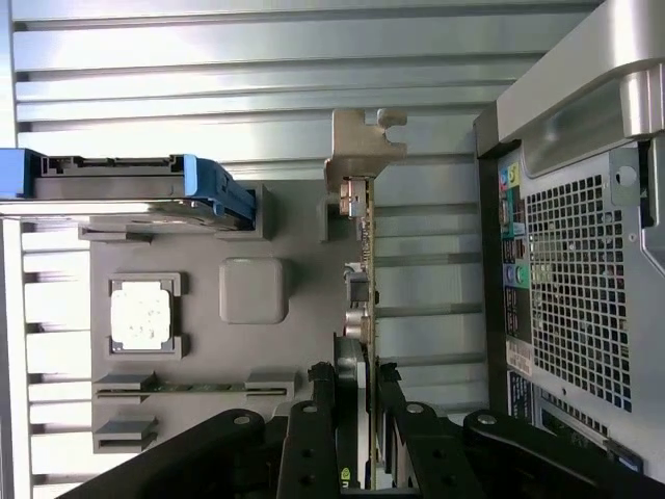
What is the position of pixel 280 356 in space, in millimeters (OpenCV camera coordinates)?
(-40, 79, 319)

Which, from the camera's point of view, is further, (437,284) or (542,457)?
(437,284)

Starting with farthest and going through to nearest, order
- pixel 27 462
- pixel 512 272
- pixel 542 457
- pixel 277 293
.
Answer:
pixel 27 462 → pixel 512 272 → pixel 277 293 → pixel 542 457

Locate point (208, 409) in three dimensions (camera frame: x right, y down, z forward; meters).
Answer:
(-0.095, 0.120, 0.315)

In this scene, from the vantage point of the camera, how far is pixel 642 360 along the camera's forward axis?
17.5cm

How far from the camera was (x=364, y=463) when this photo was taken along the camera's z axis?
5.24 inches

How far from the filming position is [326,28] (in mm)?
327

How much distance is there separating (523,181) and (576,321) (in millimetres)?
98

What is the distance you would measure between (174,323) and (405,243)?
0.19m

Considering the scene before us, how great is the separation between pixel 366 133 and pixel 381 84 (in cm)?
22.4

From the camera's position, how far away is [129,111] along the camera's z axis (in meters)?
0.33

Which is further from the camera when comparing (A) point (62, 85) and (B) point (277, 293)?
(A) point (62, 85)

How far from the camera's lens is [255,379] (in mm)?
301

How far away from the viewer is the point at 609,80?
0.17 metres

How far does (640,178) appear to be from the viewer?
0.17 metres

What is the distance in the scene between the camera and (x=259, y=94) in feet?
1.07

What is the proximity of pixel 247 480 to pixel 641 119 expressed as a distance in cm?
19.6

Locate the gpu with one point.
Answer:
[363, 238]
